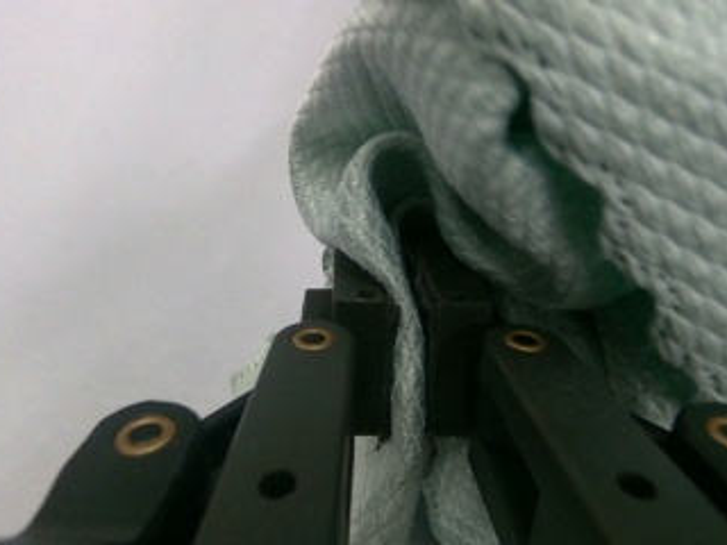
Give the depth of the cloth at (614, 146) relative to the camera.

Approximately 7.0cm.

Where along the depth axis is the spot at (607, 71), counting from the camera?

Approximately 6.8cm.

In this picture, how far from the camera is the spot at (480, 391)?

Approximately 7.9cm.

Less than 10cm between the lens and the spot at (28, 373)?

No.

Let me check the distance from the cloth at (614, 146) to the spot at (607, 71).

Approximately 1.0cm.

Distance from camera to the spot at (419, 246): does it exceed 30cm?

No.

